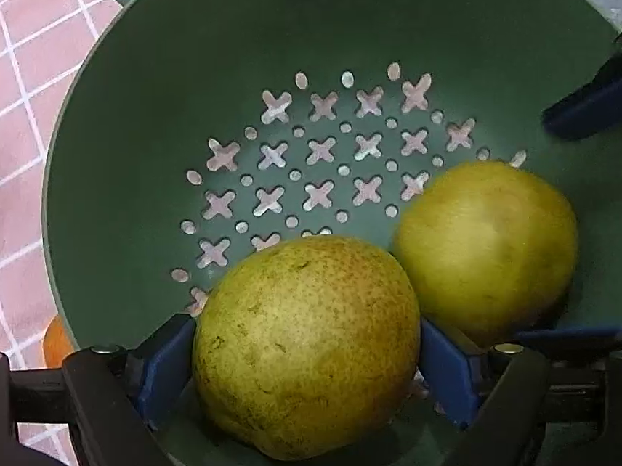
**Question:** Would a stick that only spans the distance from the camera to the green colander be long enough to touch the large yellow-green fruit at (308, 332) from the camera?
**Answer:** yes

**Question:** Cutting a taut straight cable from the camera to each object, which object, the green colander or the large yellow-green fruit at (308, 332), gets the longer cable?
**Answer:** the green colander

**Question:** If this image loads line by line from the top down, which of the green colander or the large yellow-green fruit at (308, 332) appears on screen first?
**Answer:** the green colander

